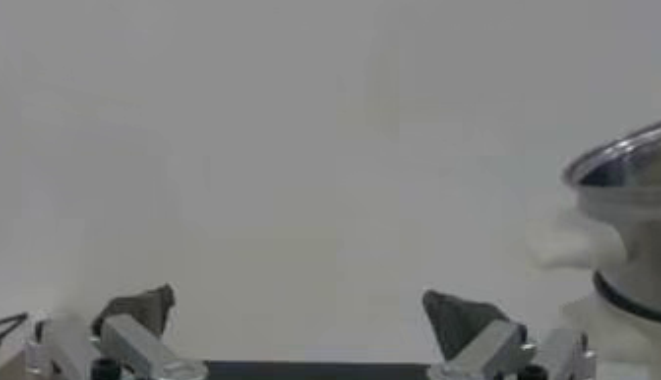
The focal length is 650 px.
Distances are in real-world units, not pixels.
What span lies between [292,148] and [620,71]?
1.118ft

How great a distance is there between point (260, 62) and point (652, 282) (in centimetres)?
44.9

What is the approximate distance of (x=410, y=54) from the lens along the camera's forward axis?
2.213ft

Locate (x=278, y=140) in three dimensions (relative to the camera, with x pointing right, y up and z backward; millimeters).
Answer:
(-57, 53, -686)

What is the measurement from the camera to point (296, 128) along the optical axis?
2.247 feet

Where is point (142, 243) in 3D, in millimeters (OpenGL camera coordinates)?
(-207, -58, -702)

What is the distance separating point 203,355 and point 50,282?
0.630 feet

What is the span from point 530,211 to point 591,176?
233 mm

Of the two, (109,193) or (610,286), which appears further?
(109,193)

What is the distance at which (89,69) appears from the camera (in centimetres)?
69.2

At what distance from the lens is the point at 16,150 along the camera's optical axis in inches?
27.70

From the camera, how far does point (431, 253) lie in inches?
27.08

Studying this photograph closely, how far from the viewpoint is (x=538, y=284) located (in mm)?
682

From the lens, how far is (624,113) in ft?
2.214

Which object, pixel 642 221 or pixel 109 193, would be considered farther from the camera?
pixel 109 193

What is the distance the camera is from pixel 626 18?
668 mm

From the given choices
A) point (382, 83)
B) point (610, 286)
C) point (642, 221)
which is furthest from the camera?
point (382, 83)

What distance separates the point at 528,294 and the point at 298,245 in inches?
9.42

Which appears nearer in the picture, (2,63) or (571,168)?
(571,168)

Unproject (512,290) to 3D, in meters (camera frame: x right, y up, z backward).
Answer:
(0.183, -0.101, -0.686)

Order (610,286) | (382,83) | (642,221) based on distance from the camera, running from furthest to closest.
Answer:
(382,83) > (610,286) > (642,221)

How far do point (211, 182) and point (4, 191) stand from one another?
0.242 m

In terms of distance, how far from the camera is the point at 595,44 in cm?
67.0
